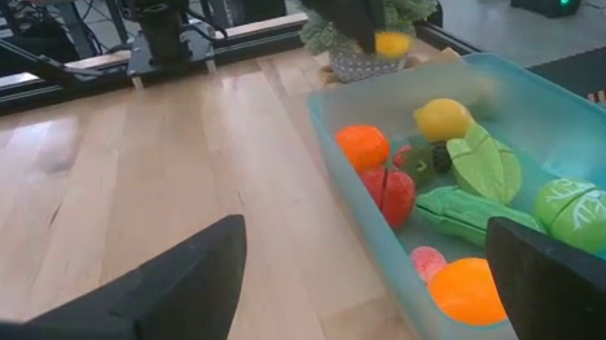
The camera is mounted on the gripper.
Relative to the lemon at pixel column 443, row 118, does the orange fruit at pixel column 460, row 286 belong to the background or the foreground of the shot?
The foreground

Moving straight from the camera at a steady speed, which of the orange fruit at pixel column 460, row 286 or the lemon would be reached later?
The lemon

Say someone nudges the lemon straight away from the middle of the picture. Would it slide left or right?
Right

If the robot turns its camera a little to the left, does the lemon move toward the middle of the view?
No

